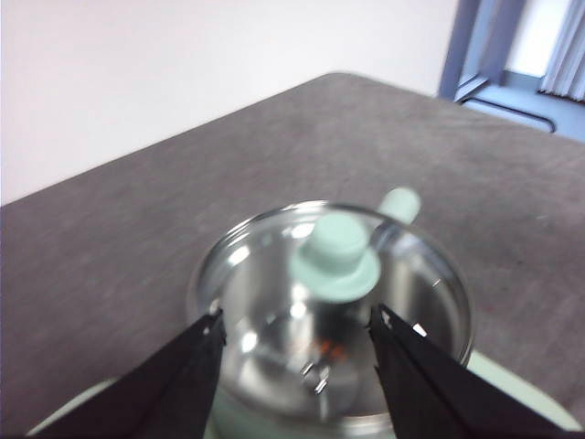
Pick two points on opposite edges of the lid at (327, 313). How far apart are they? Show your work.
Physical span: about 15.6 cm
Endpoints: (187, 310), (469, 317)
Apparent span = sqrt((469 - 187)^2 + (317 - 310)^2) = 282 px
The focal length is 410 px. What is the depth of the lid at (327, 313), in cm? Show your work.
Distance from the camera = focal length * physical span / apparent span = 410 * 15.6 / 282 = 22.7 cm
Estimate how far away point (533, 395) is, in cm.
28.8
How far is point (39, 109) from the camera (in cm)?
52.0
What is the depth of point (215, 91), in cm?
71.9
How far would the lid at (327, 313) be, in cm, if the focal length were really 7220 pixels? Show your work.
Distance from the camera = focal length * physical span / apparent span = 7220 * 15.6 / 282 = 399.4 cm
